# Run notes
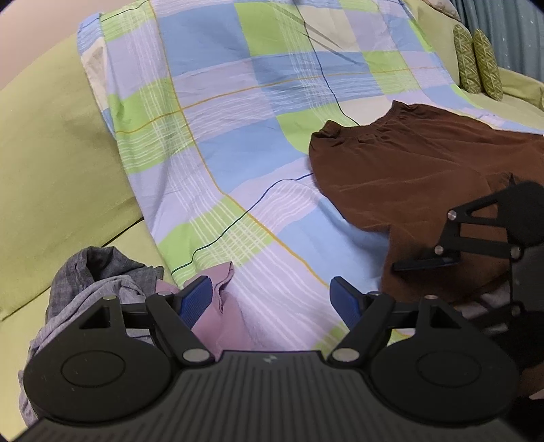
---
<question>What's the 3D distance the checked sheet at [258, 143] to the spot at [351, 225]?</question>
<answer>Straight-line distance, the checked sheet at [258, 143] to the spot at [351, 225]: 300 millimetres.</answer>
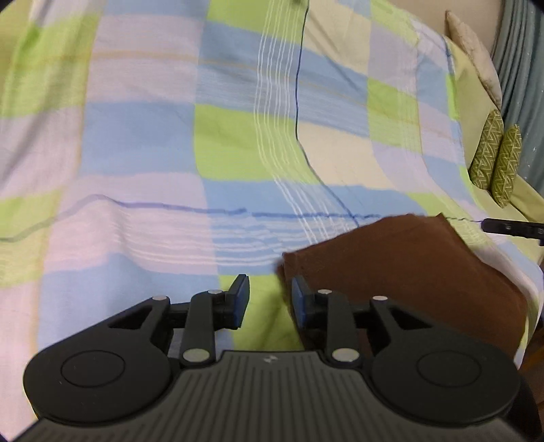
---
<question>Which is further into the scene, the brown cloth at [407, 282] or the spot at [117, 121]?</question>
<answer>As for the brown cloth at [407, 282] and the spot at [117, 121], the farther away is the spot at [117, 121].</answer>
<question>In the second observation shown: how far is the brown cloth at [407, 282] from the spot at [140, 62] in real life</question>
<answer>The vector from the spot at [140, 62] to the brown cloth at [407, 282] has a length of 422 millimetres.</answer>
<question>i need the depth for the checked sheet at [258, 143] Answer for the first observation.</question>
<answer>The distance between the lens and the checked sheet at [258, 143] is 492 millimetres.</answer>
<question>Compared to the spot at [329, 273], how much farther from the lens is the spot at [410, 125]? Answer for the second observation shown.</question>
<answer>How much farther the spot at [410, 125] is than the spot at [329, 273] from the camera: 310 millimetres.</answer>
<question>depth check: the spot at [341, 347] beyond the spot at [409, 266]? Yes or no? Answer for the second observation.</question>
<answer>no</answer>
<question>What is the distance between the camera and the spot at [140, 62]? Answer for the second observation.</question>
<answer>The range from the camera to the spot at [140, 62] is 266 millimetres.</answer>
